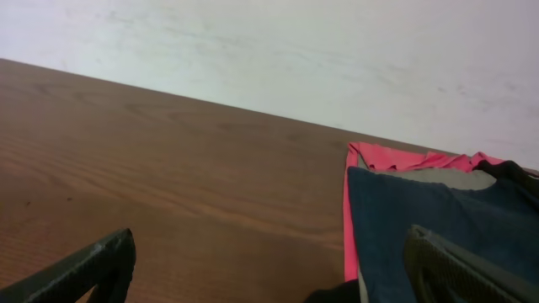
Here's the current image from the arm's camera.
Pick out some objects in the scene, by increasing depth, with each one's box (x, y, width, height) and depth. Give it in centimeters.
- dark blue cloth: [348, 167, 191, 136], 36.4 cm
- gray cloth: [358, 155, 138, 35], 46.4 cm
- black cloth: [474, 160, 65, 39], 46.9 cm
- pink cloth: [343, 142, 160, 139], 47.7 cm

